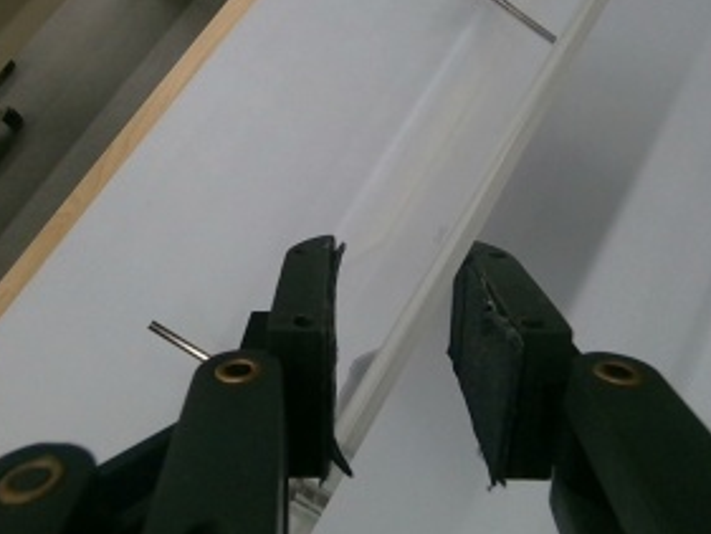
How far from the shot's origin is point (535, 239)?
0.297 metres

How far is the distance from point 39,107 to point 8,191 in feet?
1.047

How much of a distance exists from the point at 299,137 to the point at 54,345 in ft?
0.746

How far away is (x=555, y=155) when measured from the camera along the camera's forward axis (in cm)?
31.5

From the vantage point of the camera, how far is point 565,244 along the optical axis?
0.953ft

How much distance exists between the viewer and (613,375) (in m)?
0.071

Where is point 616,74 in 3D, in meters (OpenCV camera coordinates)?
(0.155, -0.115, 0.326)

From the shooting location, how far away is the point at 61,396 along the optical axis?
14.06 inches

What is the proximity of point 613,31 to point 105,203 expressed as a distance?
0.383 metres

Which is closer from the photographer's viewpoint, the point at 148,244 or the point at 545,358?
the point at 545,358

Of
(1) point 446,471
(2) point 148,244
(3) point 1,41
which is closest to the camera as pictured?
(1) point 446,471

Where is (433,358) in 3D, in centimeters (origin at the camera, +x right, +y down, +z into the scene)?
(4.0, 4.7, 28.6)

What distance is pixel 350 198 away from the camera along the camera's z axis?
0.351 meters

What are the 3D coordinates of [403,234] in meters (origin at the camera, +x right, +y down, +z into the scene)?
(0.028, -0.020, 0.326)

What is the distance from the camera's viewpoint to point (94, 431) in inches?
13.23

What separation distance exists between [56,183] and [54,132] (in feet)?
0.698

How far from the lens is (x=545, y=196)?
12.07 inches

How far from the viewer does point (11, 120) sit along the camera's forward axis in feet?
5.355

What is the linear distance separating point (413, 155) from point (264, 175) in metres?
0.108

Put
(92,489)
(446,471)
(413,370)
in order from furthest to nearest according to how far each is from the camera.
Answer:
(413,370)
(446,471)
(92,489)

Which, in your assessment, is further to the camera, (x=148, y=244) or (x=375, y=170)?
(x=148, y=244)

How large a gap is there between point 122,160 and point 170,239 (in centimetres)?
13.1

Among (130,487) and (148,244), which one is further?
(148,244)
